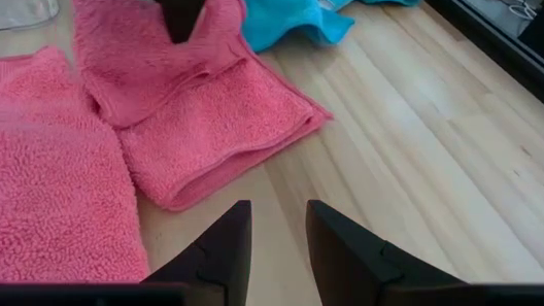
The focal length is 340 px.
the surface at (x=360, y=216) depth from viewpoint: 21.9 centimetres
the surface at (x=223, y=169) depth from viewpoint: 20.9 centimetres
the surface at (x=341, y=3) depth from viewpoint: 35.6 centimetres
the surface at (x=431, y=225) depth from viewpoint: 22.2 centimetres
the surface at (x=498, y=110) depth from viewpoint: 30.5 centimetres
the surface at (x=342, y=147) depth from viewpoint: 25.3 centimetres
